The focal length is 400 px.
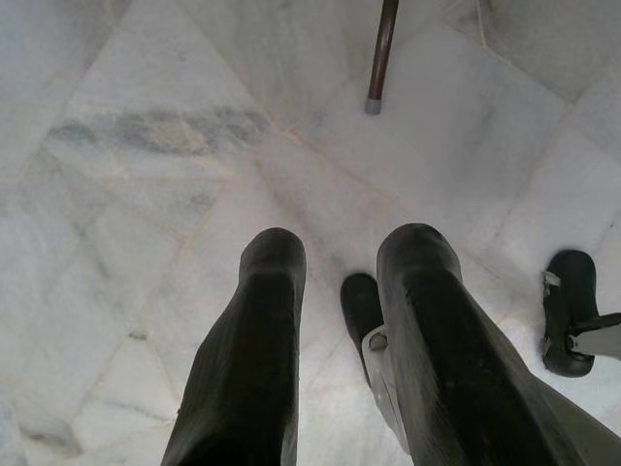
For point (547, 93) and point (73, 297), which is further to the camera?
point (73, 297)

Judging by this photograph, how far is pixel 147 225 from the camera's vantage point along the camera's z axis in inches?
25.53

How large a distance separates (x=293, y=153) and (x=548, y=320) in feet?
1.56

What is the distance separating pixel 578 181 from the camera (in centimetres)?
60.2

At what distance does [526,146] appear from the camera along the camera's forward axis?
1.990 feet

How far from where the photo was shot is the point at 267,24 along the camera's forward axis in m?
0.64

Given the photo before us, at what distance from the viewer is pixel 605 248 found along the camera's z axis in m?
0.60

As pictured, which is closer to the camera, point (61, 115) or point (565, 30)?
point (565, 30)

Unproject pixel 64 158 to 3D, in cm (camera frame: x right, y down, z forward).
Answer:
(-42.4, -12.4, 65.9)

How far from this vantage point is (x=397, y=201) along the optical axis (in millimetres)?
620

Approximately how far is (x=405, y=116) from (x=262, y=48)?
25.7 cm

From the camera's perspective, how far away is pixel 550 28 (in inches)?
23.90

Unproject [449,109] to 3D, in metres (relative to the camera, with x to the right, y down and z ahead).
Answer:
(0.213, -0.193, 0.613)

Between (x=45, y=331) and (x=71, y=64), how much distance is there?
45.8 cm

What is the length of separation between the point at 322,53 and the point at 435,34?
181 millimetres

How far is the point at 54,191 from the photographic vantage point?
0.66 metres

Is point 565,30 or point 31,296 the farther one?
point 31,296

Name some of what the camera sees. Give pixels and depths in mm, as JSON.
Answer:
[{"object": "pale marble floor", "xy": [137, 194], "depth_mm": 650}]
